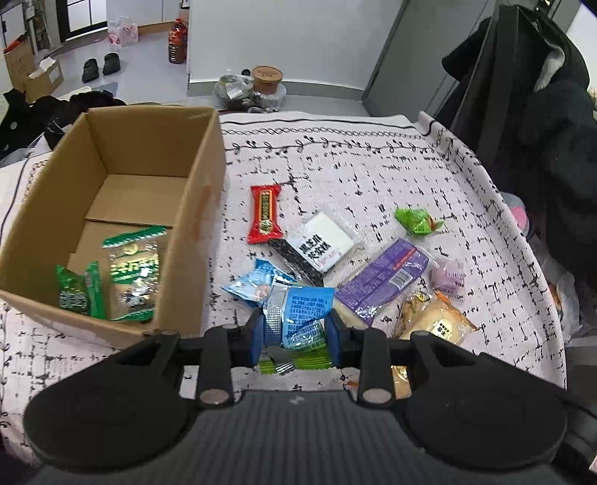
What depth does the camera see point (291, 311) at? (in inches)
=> 5.6 in
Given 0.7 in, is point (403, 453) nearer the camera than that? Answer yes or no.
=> no
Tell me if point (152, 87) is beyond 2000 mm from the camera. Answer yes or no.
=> no
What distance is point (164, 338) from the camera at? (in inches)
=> 3.4 in
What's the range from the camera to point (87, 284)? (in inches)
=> 7.3 in
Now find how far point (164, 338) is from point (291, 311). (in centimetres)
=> 7.1 cm
